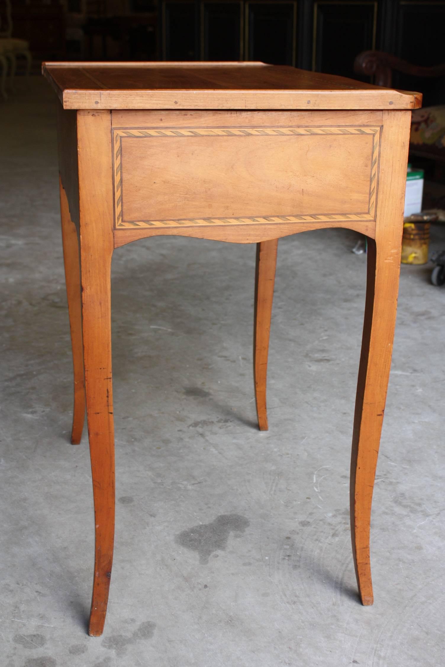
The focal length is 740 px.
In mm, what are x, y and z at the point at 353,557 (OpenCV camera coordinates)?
(223, 383, 1258)

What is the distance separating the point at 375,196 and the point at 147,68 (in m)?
0.65

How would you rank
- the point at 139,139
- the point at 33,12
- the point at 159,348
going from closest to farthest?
1. the point at 139,139
2. the point at 159,348
3. the point at 33,12

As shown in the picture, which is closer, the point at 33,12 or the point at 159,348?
the point at 159,348

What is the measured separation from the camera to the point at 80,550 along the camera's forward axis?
4.37 feet

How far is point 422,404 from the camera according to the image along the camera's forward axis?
186cm

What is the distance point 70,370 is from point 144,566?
2.91 ft

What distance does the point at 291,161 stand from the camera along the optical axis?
1017 mm

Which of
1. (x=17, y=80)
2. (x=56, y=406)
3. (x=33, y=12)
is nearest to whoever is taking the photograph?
(x=56, y=406)

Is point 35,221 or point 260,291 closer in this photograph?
point 260,291

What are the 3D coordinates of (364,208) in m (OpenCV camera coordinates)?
(0.20, -0.18, 1.06)

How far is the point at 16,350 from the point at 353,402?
998 millimetres

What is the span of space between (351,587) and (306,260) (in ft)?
6.53

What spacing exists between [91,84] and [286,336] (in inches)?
54.2

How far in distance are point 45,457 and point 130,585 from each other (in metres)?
0.48

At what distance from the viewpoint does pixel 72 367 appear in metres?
2.08

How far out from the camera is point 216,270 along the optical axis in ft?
9.64

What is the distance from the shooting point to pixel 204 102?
37.3 inches

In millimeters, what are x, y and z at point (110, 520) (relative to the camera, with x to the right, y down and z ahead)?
(-173, 289, 1137)

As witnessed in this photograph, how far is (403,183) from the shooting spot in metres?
1.06

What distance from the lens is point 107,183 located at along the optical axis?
3.18 ft

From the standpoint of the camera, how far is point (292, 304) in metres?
2.56

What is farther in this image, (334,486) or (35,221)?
(35,221)
